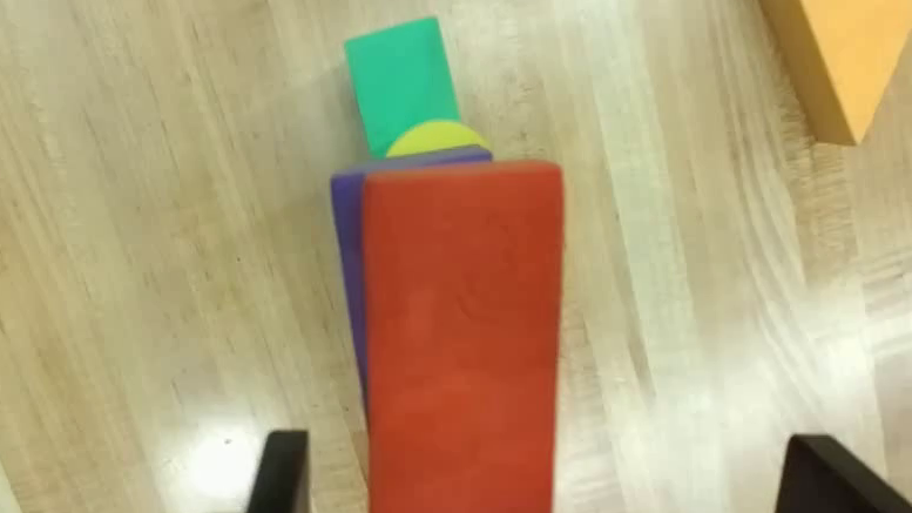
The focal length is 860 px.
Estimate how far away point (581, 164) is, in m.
0.409
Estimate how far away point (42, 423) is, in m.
0.459
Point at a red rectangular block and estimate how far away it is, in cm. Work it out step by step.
Location: (461, 223)
Edge pixels: (369, 361), (557, 358)
Span in the image = sqrt((557 - 369)**2 + (361 - 358)**2) = 188 px
Physical span ~ 3.4 cm
Depth = focal length * physical span / span in the image = 860 * 3.4 / 188 = 15.6 cm
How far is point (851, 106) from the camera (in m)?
0.358
